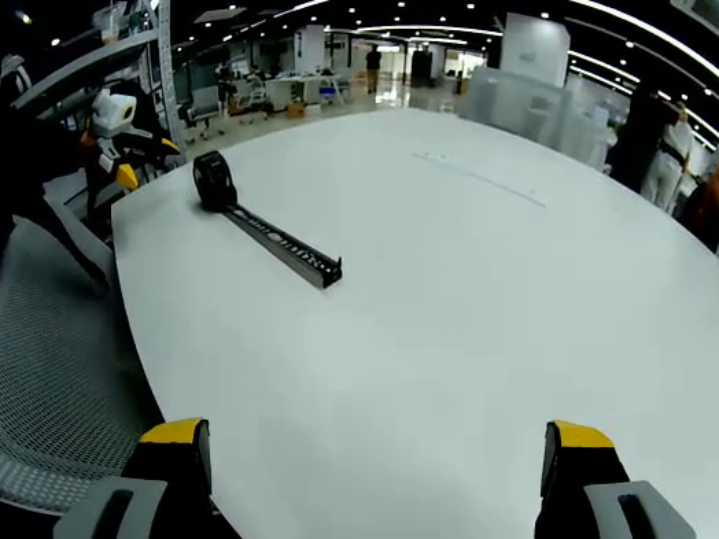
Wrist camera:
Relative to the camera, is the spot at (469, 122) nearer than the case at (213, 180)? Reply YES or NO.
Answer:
NO
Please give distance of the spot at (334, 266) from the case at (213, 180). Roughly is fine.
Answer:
about 26 cm
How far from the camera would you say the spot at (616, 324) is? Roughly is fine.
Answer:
about 22 cm
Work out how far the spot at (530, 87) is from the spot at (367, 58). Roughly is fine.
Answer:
about 482 cm
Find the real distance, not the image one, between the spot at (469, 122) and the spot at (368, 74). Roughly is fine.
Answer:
about 486 cm
